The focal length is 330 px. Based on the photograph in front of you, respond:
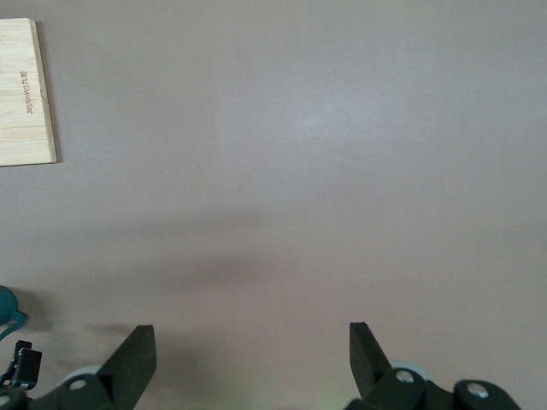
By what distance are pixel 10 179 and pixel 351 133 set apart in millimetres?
621

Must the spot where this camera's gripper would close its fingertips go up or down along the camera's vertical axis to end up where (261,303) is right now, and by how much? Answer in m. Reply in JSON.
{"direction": "down", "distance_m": 0.127}

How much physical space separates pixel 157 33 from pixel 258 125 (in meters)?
0.231

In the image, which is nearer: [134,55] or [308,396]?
[134,55]

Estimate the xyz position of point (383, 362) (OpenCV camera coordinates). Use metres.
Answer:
(0.037, 0.054, 0.114)

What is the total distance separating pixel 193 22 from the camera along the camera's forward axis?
0.557m

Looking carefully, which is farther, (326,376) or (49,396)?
(326,376)

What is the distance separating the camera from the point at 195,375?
655 mm

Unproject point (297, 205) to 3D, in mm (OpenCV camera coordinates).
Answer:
(39, -2, 604)

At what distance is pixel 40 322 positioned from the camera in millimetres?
638

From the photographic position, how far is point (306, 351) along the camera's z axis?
2.124 ft

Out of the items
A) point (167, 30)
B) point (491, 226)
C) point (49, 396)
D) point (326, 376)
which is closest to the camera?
point (49, 396)

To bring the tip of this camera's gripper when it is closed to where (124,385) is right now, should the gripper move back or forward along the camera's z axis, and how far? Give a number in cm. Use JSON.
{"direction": "back", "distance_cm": 4.3}

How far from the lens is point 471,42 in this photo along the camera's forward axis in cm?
56.1

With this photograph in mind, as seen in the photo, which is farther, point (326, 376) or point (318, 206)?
point (326, 376)

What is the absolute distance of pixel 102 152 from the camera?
0.589 metres

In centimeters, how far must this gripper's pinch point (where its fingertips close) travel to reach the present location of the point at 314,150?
46.1

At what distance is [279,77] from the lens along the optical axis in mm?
570

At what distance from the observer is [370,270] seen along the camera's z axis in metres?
0.623

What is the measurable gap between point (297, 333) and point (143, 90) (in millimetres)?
530

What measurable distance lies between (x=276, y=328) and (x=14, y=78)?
638 millimetres

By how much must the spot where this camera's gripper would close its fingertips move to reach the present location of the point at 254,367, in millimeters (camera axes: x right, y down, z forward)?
(-32, 261, 489)

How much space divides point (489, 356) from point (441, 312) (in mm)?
140

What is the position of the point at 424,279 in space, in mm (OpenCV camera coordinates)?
(283, 140, 625)

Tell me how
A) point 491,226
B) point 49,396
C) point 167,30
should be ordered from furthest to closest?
point 491,226
point 167,30
point 49,396

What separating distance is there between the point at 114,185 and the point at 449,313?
2.221 ft

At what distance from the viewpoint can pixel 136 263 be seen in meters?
0.620
